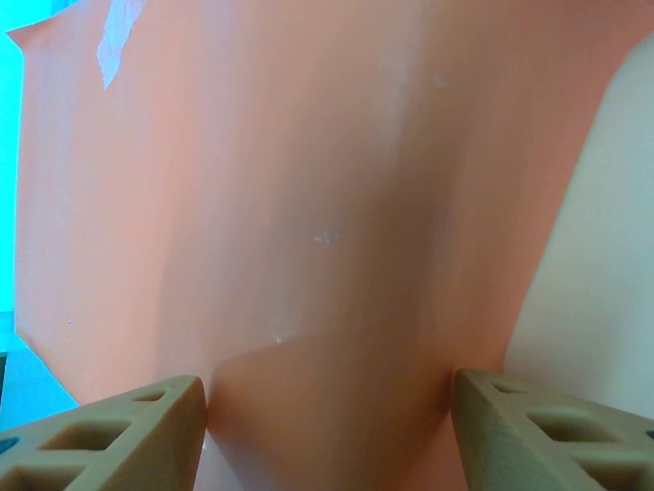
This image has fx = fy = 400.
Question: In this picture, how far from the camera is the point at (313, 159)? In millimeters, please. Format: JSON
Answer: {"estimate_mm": 81}

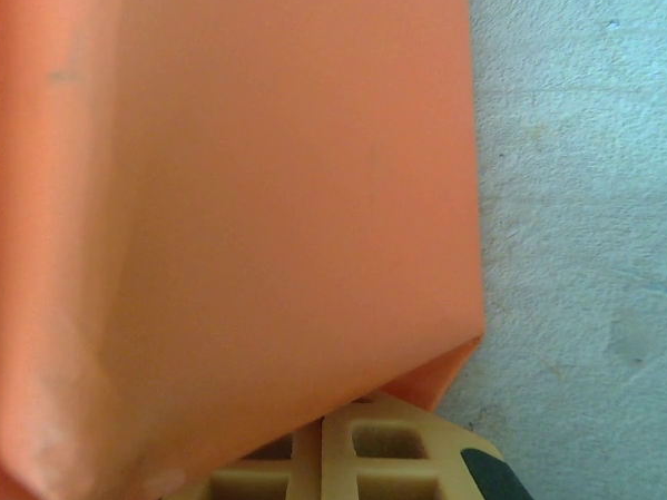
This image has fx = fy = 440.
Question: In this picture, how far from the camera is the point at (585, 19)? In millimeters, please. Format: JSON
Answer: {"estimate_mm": 73}

